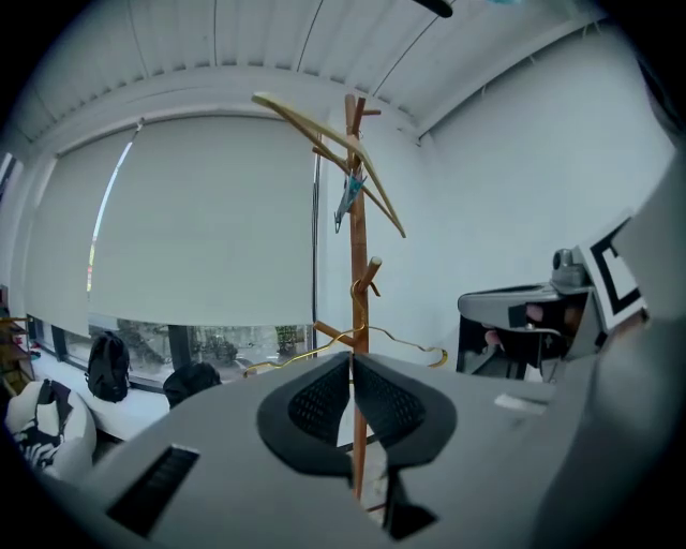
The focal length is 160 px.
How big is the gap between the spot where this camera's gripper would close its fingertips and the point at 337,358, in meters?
0.019

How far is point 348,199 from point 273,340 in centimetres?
106.5

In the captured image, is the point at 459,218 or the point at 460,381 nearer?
the point at 460,381

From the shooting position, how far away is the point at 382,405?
0.239 ft

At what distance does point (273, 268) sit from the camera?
96.1 centimetres

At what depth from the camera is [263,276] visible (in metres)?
0.933

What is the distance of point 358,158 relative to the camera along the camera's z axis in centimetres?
31.7

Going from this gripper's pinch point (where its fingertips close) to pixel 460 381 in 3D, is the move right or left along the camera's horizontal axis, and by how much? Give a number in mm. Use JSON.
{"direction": "right", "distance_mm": 43}

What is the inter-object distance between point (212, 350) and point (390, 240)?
146.3 centimetres

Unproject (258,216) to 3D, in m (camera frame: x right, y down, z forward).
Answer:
(-0.557, -0.370, 0.944)

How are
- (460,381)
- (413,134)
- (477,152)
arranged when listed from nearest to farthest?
1. (460,381)
2. (477,152)
3. (413,134)

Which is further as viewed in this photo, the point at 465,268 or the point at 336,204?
the point at 465,268

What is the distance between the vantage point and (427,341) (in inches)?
45.46

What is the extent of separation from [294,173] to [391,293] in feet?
3.635

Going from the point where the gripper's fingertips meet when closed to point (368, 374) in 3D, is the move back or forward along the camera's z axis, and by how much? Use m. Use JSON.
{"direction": "back", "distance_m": 0.021}

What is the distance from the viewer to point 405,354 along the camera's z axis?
107.3 centimetres

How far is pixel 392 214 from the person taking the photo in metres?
0.398

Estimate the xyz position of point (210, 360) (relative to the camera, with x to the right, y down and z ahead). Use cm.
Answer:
(-96.0, 62.8, 87.5)

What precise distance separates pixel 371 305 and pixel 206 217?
1186 millimetres

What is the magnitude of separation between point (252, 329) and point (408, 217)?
138.5 cm

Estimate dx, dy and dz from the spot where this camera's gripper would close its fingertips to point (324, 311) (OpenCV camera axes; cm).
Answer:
(-12.9, 17.0, 81.0)

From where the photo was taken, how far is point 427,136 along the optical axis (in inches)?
51.25

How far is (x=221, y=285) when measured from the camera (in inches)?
32.66

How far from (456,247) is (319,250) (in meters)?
1.084

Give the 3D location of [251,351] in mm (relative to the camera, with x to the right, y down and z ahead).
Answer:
(-644, 538, 960)

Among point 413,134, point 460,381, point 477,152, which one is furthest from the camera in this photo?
point 413,134

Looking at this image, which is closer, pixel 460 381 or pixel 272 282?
pixel 460 381
